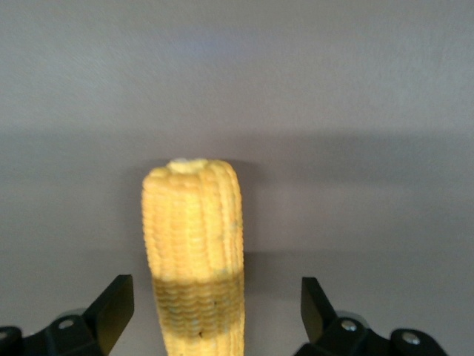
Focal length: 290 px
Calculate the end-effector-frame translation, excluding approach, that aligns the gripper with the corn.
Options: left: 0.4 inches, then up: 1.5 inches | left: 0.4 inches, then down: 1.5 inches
left: 0.4 inches, then up: 1.5 inches
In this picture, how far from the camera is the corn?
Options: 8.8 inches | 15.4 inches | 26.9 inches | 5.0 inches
5.0 inches
